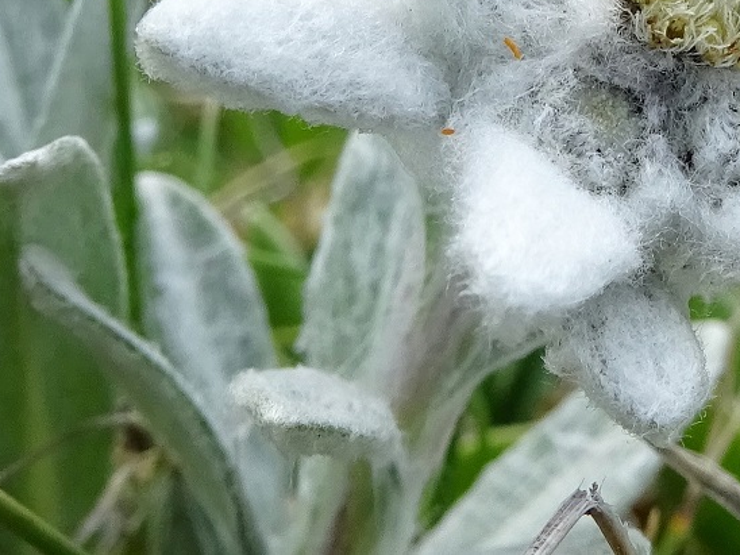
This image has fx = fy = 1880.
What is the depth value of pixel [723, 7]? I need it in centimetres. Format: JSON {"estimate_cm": 6.6}
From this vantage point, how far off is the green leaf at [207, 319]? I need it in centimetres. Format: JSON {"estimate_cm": 8.1}
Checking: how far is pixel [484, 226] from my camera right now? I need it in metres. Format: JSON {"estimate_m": 0.061}
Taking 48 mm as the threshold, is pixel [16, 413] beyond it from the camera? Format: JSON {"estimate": true}
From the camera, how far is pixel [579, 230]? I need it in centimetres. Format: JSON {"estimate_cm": 6.2}
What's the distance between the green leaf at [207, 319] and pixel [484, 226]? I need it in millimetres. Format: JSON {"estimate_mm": 24}
